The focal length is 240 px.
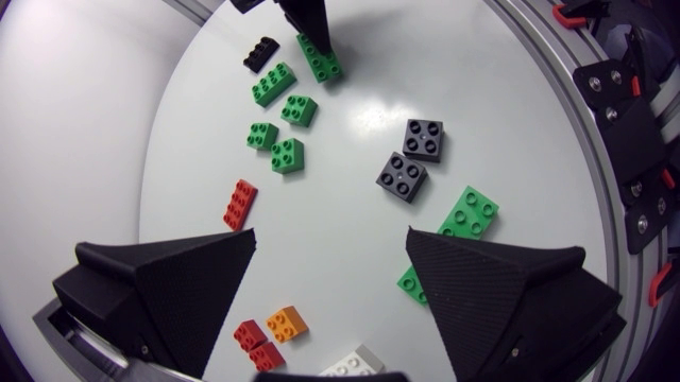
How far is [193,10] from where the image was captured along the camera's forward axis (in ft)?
2.053

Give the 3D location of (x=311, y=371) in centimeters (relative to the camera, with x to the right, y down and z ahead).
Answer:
(-1.8, 21.6, 19.6)

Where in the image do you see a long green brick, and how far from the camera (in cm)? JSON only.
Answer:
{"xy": [459, 225], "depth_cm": 15.7}

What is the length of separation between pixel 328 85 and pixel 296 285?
232 mm

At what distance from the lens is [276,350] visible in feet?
0.722

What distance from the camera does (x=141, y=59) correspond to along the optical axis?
630mm

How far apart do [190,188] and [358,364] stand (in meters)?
0.381

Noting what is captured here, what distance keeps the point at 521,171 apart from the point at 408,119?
4.37 inches

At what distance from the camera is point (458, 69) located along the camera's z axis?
0.202 metres

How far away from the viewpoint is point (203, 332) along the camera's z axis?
61mm

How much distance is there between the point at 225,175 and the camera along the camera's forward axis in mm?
336

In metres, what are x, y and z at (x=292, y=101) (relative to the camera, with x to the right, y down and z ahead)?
(-0.042, -0.084, 0.271)

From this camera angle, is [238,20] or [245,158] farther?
[238,20]

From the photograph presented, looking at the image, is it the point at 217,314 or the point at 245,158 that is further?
the point at 245,158

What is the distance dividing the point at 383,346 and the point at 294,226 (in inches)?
6.03

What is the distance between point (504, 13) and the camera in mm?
170

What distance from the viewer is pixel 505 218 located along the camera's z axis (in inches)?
6.08

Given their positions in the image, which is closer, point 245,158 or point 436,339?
point 436,339
